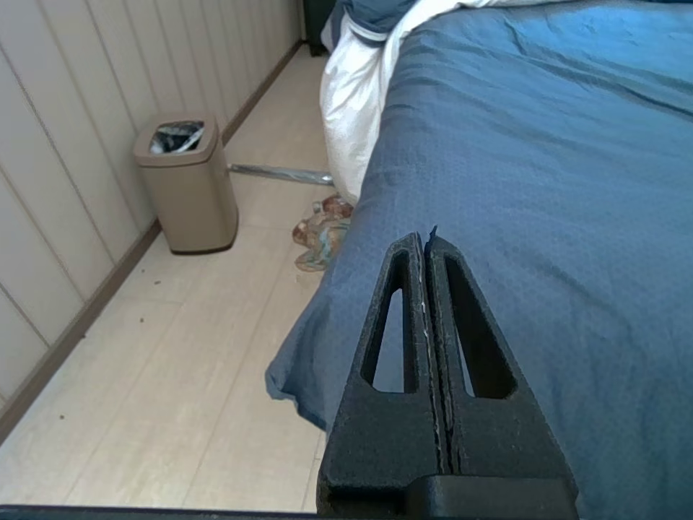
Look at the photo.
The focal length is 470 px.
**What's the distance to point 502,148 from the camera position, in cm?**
About 47.1 cm.

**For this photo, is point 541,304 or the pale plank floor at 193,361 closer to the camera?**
Point 541,304.

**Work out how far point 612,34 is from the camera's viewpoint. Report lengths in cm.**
About 70.3 cm.

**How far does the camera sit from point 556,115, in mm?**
About 519 mm.

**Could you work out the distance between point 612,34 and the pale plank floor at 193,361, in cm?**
About 91.7 cm.

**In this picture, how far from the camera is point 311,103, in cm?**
About 164.4 cm.

